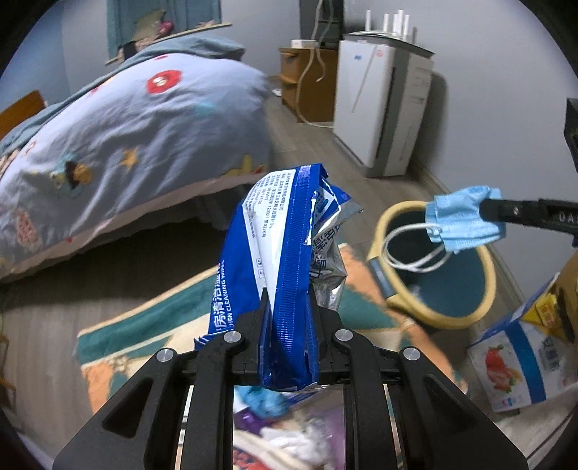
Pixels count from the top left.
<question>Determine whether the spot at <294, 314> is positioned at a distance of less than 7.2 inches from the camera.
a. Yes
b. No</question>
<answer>a</answer>
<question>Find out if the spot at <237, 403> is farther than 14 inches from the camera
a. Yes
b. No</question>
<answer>b</answer>
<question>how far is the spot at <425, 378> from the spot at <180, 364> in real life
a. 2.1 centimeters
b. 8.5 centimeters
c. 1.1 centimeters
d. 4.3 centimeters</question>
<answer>b</answer>
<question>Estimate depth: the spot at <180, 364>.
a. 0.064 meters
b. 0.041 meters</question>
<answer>a</answer>
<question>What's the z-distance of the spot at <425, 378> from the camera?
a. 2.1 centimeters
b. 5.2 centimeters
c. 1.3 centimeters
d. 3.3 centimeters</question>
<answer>b</answer>
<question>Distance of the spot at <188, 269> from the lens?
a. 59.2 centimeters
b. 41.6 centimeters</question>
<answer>a</answer>
